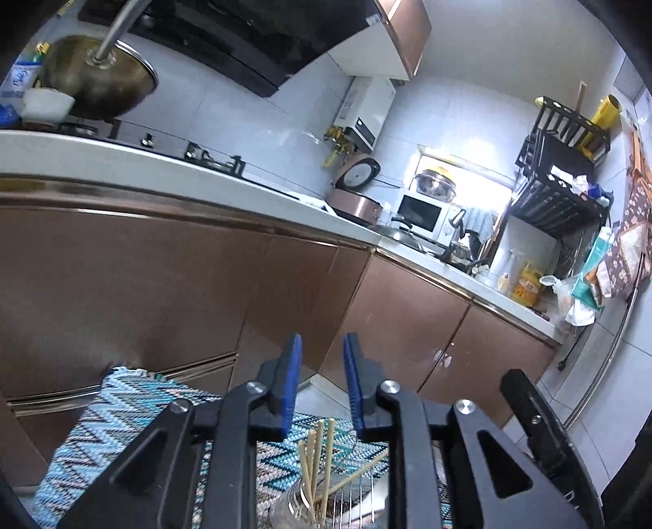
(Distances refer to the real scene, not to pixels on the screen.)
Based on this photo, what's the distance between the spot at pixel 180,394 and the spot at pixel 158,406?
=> about 48 mm
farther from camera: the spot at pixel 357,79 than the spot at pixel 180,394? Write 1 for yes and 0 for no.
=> 1
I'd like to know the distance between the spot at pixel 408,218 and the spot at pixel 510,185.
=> about 740 mm
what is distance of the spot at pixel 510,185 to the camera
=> about 1176 mm
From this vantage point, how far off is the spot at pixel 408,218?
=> about 1436 mm
